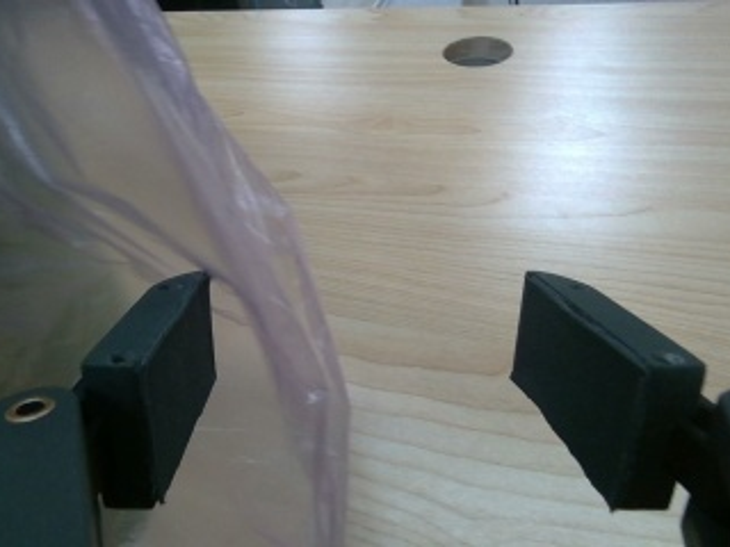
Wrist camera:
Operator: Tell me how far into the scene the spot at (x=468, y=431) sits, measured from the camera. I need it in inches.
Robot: 7.2 inches
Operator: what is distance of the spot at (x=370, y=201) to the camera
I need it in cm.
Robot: 27.2 centimetres
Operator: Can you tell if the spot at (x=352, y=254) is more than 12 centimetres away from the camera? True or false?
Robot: true
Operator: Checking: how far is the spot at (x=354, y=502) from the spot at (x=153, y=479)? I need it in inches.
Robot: 4.4 inches
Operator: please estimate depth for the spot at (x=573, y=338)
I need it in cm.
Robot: 8.7 centimetres
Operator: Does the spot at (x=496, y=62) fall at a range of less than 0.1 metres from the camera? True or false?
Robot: false
